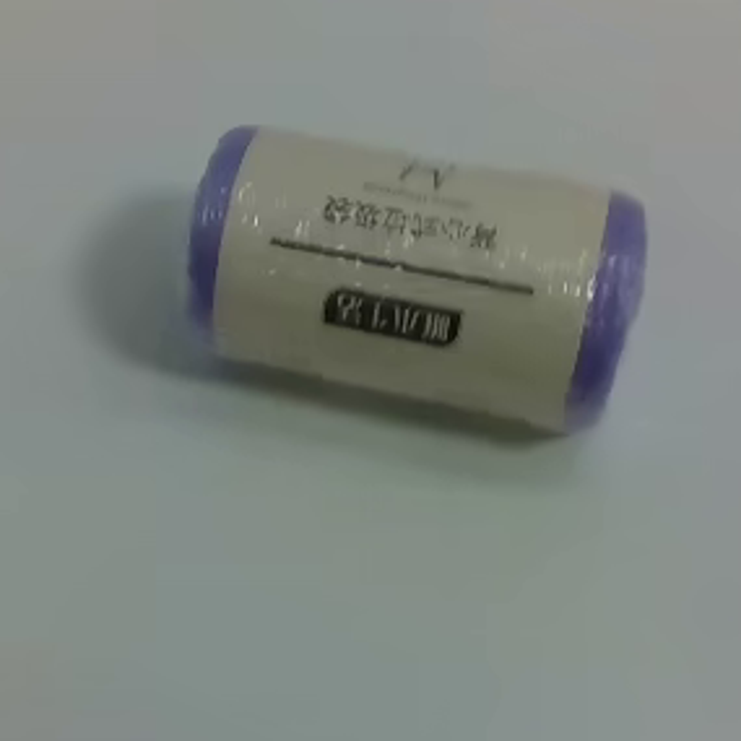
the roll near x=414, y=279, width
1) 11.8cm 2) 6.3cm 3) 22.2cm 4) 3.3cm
2)
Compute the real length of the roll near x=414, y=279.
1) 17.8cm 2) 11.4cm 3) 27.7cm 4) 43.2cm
2)
